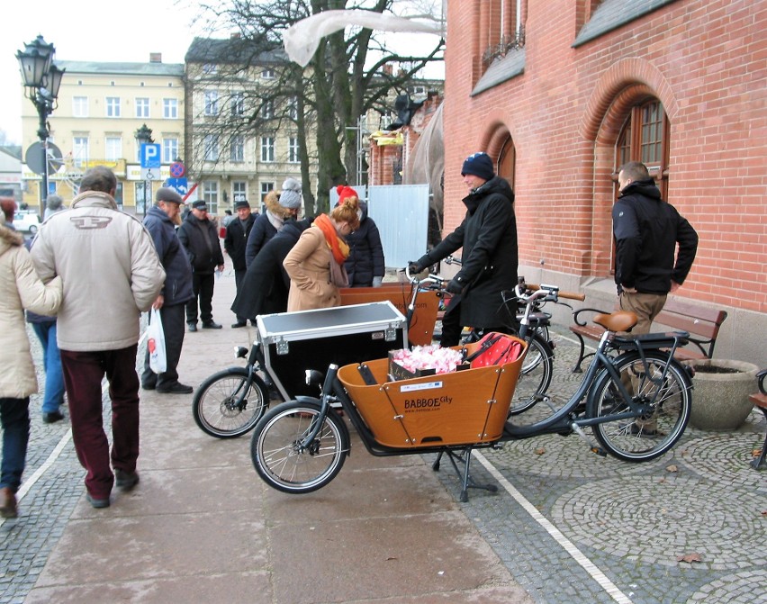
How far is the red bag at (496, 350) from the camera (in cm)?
493.4
